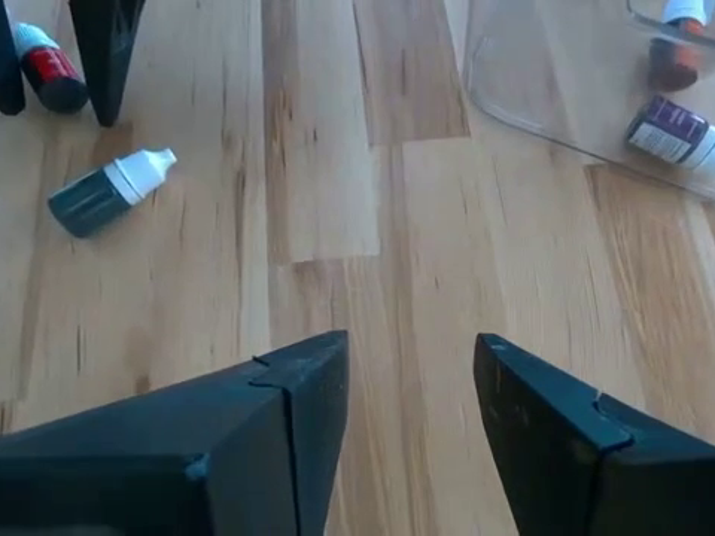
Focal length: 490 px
Q1. If the photo were flipped upside down, which of the red-labelled bottle at [51, 73] or the white-tipped bottle at [90, 203] would end up nearer the bottom edge?
A1. the red-labelled bottle

Q2. Suppose you tipped the photo onto its side so its top edge faced right. Which of the red-labelled bottle at [51, 73] or the white-tipped bottle at [90, 203] would sit nearer the left edge?
A2. the white-tipped bottle

